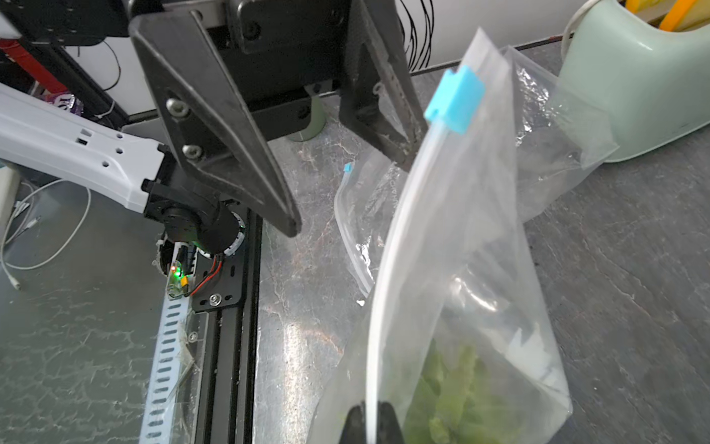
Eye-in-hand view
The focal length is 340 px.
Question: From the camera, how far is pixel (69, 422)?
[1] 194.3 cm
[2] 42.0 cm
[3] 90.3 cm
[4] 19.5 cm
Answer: 2

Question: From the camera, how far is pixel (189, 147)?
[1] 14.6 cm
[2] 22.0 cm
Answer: 1

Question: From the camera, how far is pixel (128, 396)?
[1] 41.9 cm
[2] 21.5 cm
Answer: 1

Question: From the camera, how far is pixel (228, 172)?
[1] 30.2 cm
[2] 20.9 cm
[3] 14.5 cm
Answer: 3

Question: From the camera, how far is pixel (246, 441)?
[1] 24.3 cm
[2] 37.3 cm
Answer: 2

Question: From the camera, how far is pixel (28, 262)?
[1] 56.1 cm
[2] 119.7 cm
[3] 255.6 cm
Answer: 1

